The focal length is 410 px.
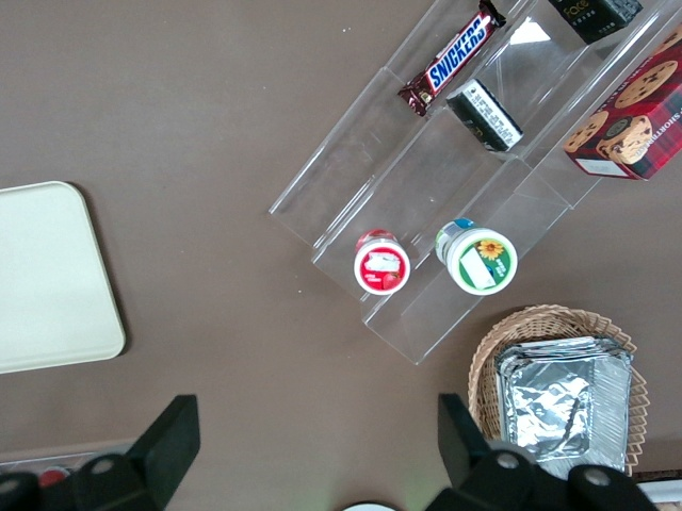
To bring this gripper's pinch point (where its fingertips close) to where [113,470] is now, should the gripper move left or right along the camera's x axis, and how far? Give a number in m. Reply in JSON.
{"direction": "left", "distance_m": 0.044}

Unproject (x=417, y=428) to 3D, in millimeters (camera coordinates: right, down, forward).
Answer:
(112, 271, 641)

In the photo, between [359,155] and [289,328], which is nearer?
[359,155]

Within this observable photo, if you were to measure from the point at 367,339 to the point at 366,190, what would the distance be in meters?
0.218

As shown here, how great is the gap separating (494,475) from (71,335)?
2.265 feet

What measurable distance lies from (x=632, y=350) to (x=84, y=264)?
0.753 m

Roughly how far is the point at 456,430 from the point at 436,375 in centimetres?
53.5

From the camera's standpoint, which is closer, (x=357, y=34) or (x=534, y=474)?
(x=534, y=474)

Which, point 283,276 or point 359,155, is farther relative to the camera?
point 283,276

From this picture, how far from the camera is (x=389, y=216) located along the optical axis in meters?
0.562

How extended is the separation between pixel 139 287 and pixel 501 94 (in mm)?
563

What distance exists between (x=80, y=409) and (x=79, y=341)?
12.0 centimetres

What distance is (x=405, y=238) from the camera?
0.568 meters

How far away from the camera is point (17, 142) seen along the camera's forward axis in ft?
1.806

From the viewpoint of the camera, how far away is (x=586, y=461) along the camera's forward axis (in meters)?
0.577

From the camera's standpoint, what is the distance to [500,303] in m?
0.590

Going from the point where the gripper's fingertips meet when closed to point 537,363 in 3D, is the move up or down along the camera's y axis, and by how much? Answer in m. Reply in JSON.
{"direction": "down", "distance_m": 0.086}

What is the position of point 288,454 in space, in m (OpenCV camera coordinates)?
(-0.093, 0.319, 0.658)

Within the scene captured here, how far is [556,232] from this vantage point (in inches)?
22.20

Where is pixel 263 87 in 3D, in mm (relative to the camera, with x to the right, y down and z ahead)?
(-106, -218, 528)

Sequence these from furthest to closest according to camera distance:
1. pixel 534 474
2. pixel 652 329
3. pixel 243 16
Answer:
pixel 652 329, pixel 243 16, pixel 534 474

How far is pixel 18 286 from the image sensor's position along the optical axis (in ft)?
1.958

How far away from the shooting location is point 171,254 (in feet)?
1.915

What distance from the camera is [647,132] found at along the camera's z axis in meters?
0.308

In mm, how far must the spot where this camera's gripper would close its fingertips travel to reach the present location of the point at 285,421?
538

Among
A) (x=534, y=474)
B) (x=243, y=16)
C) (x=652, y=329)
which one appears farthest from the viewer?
(x=652, y=329)

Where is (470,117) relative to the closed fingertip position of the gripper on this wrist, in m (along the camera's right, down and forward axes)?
(0.134, -0.191, 0.252)
